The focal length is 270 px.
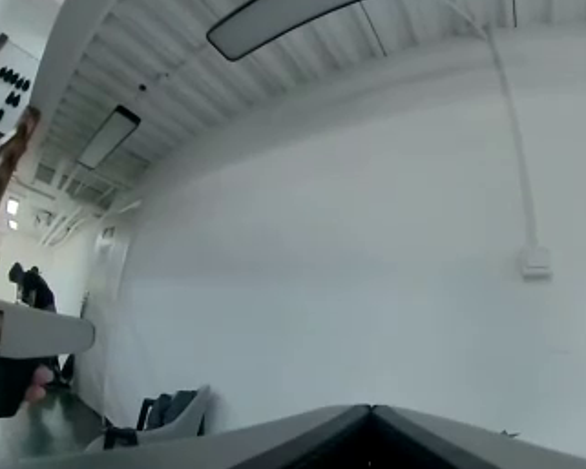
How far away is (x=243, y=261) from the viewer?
1.353 meters

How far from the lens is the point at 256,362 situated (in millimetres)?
1091

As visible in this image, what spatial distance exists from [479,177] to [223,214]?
1.302 meters

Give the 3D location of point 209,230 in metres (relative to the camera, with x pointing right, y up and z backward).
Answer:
(-0.488, 0.025, -1.656)

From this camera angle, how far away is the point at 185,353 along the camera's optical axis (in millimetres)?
1424

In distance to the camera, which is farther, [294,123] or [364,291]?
[294,123]

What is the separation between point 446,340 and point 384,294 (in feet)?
0.824

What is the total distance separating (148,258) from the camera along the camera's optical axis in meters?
2.097

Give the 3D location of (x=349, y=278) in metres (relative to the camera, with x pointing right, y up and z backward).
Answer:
(0.196, -0.154, -0.955)

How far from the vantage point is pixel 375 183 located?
104.1 centimetres

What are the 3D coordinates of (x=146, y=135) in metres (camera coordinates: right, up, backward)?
(-1.357, 0.903, -2.519)

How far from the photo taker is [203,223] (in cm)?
172.8

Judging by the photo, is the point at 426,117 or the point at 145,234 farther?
the point at 145,234

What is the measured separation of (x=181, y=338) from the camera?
1486mm

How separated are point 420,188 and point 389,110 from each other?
0.466 m

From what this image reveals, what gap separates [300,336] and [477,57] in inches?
56.50

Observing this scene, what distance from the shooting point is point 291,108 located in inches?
64.25

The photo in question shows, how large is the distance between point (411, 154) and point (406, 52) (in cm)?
71.7

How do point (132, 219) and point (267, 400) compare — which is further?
point (132, 219)

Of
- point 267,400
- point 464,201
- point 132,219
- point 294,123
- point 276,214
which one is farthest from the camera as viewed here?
point 132,219

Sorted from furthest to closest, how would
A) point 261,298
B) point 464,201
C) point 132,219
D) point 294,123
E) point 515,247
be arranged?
point 132,219, point 294,123, point 261,298, point 464,201, point 515,247

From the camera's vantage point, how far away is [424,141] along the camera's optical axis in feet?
3.195

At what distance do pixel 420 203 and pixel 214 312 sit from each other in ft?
3.545
